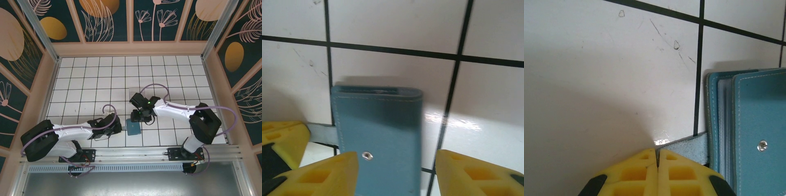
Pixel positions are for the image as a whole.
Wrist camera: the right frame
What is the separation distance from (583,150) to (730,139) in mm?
87

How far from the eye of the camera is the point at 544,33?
66mm

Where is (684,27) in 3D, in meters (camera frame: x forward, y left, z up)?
(0.097, -0.018, 0.043)

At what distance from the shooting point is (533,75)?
0.066 m

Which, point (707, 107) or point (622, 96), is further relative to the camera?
point (707, 107)

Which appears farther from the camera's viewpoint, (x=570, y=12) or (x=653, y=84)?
(x=653, y=84)

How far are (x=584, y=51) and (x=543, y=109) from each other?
0.100ft

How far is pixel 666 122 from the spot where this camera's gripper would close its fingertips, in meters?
0.021

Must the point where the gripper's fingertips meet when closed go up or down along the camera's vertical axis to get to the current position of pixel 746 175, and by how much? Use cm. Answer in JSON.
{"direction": "down", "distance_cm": 1.8}

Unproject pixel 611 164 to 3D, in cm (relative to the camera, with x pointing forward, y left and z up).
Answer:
(8.5, 2.3, -3.4)

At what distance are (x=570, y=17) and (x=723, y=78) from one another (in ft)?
0.307

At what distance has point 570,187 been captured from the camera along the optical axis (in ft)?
0.251

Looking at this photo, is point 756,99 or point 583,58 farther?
point 756,99

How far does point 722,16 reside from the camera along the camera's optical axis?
111mm

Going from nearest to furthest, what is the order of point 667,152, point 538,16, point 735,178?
point 538,16
point 667,152
point 735,178

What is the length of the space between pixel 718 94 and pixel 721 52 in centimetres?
3.1

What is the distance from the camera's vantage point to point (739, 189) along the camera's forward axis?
10.8 cm

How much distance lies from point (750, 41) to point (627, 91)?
0.108 metres

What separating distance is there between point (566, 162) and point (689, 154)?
0.072 metres

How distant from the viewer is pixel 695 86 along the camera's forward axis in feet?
0.347

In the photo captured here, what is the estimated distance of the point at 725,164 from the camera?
10.9cm

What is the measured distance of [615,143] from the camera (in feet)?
0.278

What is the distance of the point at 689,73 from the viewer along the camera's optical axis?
10.2 centimetres

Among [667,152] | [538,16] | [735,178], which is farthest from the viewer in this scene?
[735,178]

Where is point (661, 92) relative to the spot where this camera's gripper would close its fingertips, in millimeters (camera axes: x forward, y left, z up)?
(0, -3, 38)

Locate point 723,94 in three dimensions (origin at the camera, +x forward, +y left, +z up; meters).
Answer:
(0.103, -0.044, 0.003)

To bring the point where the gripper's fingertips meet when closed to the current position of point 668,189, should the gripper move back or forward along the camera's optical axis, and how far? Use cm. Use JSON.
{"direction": "back", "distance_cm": 3.9}
